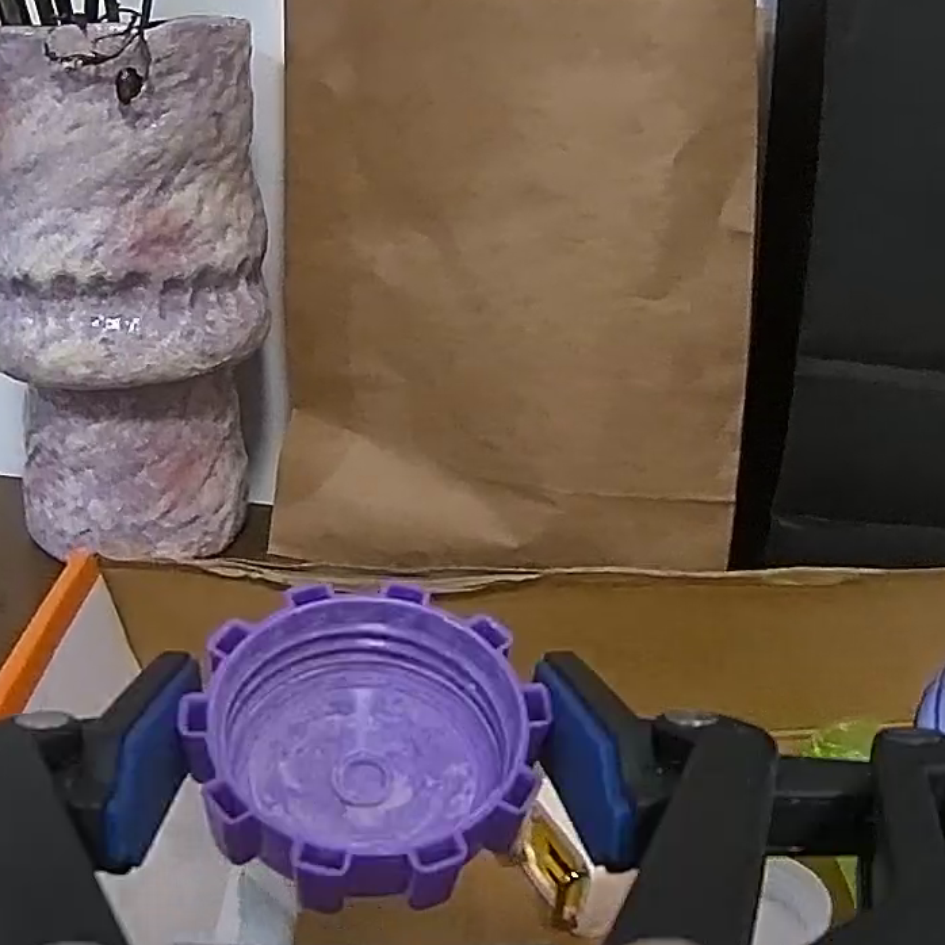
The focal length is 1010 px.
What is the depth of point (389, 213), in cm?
42.7
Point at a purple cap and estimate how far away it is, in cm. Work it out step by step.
Location: (359, 735)
Edge pixels: (186, 750), (541, 745)
Size in the image = √((541 − 186)² + (750 − 745)²) = 355 px
True size ≈ 4.8 cm
Distance from the camera = focal length × true size / size in the image = 1010 × 4.8 / 355 = 13.7 cm
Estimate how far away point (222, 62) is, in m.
0.389
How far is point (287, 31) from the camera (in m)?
0.429
